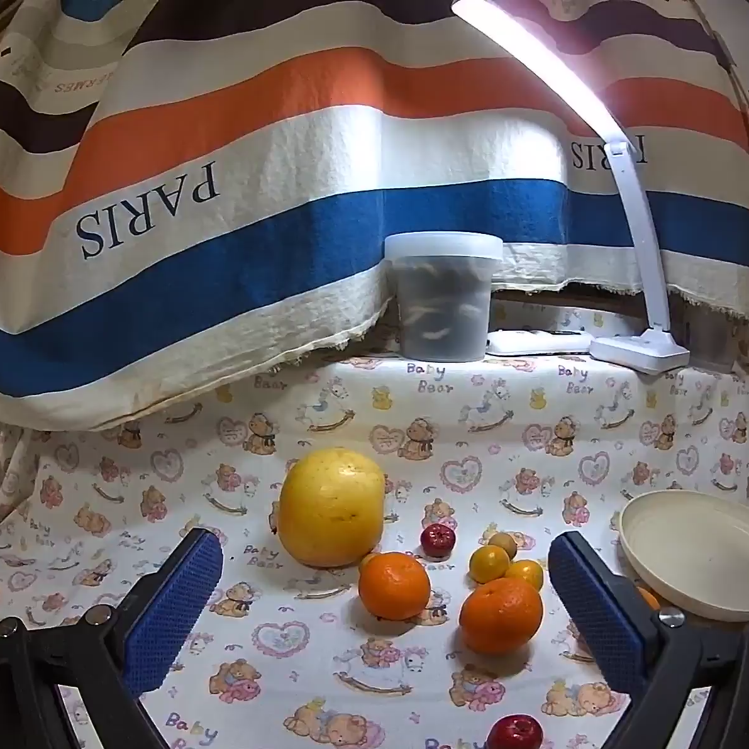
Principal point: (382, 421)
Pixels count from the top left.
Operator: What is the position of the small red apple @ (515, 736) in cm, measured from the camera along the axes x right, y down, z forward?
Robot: 5.9, 14.0, 12.0
